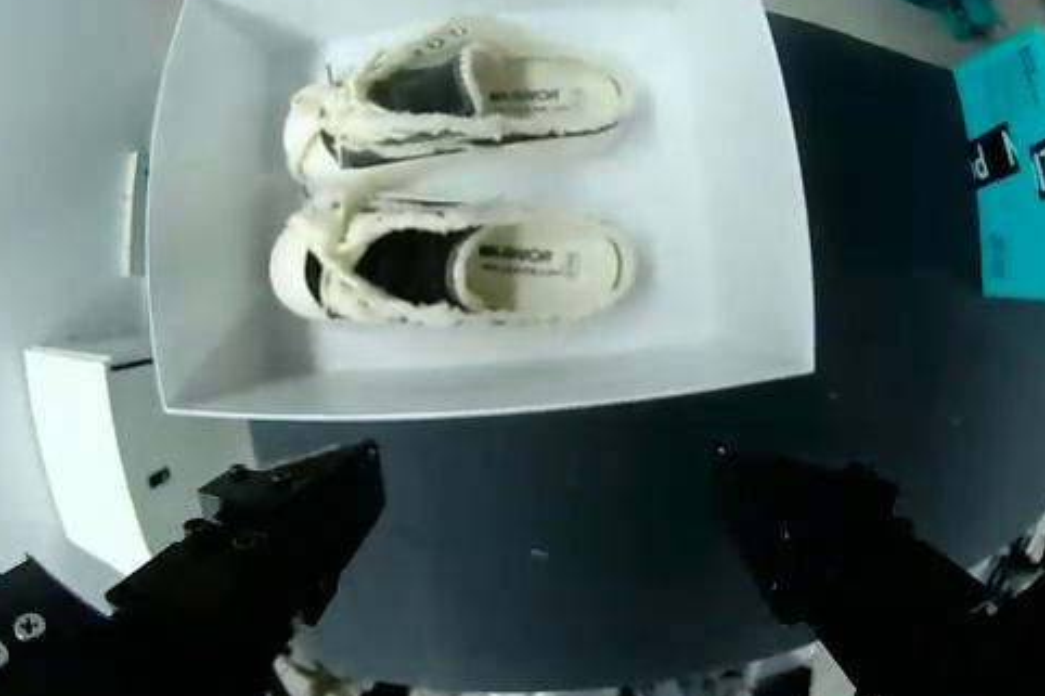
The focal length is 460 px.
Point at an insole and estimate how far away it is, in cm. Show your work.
Location: (547, 272)
Endpoints: (544, 224), (544, 317)
Span in pixels = 317 - 224 = 93 px
Real span ≈ 6.4 cm
Depth = focal length · real span / span in pixels = 460 · 6.4 / 93 = 31.7 cm
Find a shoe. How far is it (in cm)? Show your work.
Location: (384, 261)
Endpoints: (448, 327), (455, 203)
Span in pixels = √((455 - 448)² + (327 - 203)²) = 124 px
Real span ≈ 6.9 cm
Depth = focal length · real span / span in pixels = 460 · 6.9 / 124 = 25.6 cm
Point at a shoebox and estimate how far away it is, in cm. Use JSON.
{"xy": [697, 181], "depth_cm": 34.2}
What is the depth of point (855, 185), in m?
0.349
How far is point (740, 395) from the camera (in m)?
0.349
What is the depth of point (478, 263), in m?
0.317
